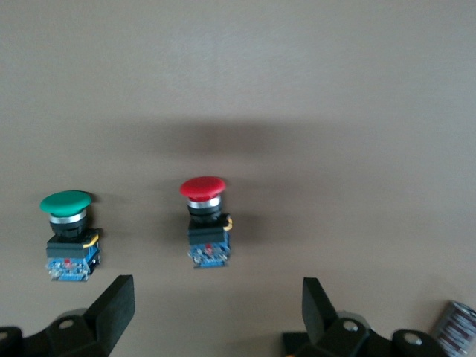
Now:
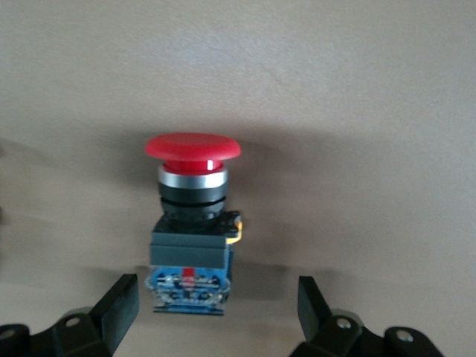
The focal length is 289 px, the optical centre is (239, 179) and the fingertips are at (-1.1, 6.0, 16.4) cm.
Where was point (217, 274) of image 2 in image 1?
[222, 245]
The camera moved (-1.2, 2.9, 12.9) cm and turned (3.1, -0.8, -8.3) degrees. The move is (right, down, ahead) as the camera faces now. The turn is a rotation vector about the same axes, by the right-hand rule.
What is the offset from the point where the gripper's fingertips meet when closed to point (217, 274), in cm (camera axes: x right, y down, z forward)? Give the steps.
Match in image 1: (222, 245)
Lens distortion: small
Corrected for the turn = (222, 245) rotated by (-3.1, 0.8, 8.3) degrees = (215, 259)
Parallax in y = 259 − 274 = -15 px
Pixels from centre = 259 − 179 = 80 px
Depth = (focal length × move down − pixels from centre × move ahead) ÷ parallax = (289 × 2.9 − 80 × 12.9) ÷ (-15) = (838.1 − 1032) ÷ (-15) = -193.9 ÷ (-15) = 12.9 cm
Right of the camera = (x − centre x) × depth ÷ focal length = (217 − 239) × 12.9 ÷ 289 = -1.0 cm
Down from the camera = (y − centre y) × depth ÷ focal length = (274 − 179) × 12.9 ÷ 289 = 4.2 cm
From the fingertips = (right, down, depth) − fingertips = (-1.0, 4.2, 12.9) − (-1.1, 6.0, 16.4) = (0.1, -1.8, -3.5) cm
Would closing now pinch that exact spot? no
